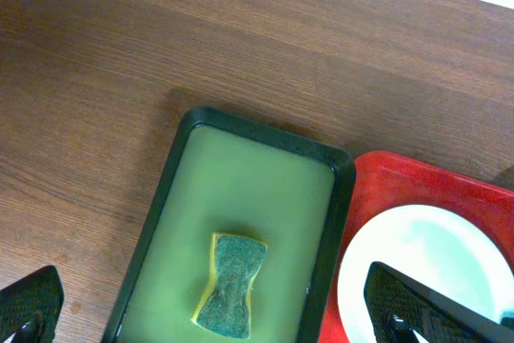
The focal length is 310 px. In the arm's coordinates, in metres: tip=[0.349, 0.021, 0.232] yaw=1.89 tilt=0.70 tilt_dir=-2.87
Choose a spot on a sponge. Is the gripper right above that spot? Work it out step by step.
Sponge: at (222, 314)
Spot straight below the gripper: (206, 259)
Error right in the picture ≈ 0.016 m
Error up in the picture ≈ -0.051 m
Picture right, in the arm's axes = (cos(yaw), sin(yaw)) = (cos(1.89), sin(1.89)) = (-0.314, 0.949)
Picture up, in the arm's axes = (-sin(yaw), cos(yaw)) = (-0.949, -0.314)
Move = error right * picture right + error up * picture up = 0.016 * (-0.314, 0.949) + (-0.051) * (-0.949, -0.314) = (0.043, 0.031) m
Goal = tip + move = (0.349, 0.021) + (0.043, 0.031) = (0.392, 0.052) m
Length of the move = sqrt(0.043^2 + 0.031^2) = 0.053 m
Lined up (within 0.02 m)? 0.053 >= 0.02, so no
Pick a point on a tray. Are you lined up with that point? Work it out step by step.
Tray: at (400, 181)
Spot straight below the gripper: (206, 259)
Error right in the picture ≈ 0.225 m
Error up in the picture ≈ 0.087 m
Picture right, in the arm's axes = (cos(yaw), sin(yaw)) = (cos(1.89), sin(1.89)) = (-0.314, 0.949)
Picture up, in the arm's axes = (-sin(yaw), cos(yaw)) = (-0.949, -0.314)
Move = error right * picture right + error up * picture up = 0.225 * (-0.314, 0.949) + 0.087 * (-0.949, -0.314) = (-0.153, 0.186) m
Goal = tip + move = (0.349, 0.021) + (-0.153, 0.186) = (0.196, 0.207) m
Length of the move = sqrt((-0.153)^2 + 0.186^2) = 0.241 m
Lined up (within 0.02 m)? 0.241 >= 0.02, so no
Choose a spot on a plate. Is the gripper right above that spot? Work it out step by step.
Plate: at (417, 237)
Spot straight below the gripper: (206, 259)
Error right in the picture ≈ 0.235 m
Error up in the picture ≈ 0.022 m
Picture right, in the arm's axes = (cos(yaw), sin(yaw)) = (cos(1.89), sin(1.89)) = (-0.314, 0.949)
Picture up, in the arm's axes = (-sin(yaw), cos(yaw)) = (-0.949, -0.314)
Move = error right * picture right + error up * picture up = 0.235 * (-0.314, 0.949) + 0.022 * (-0.949, -0.314) = (-0.095, 0.216) m
Goal = tip + move = (0.349, 0.021) + (-0.095, 0.216) = (0.254, 0.237) m
Length of the move = sqrt((-0.095)^2 + 0.216^2) = 0.236 m
Lined up (within 0.02 m)? 0.236 >= 0.02, so no
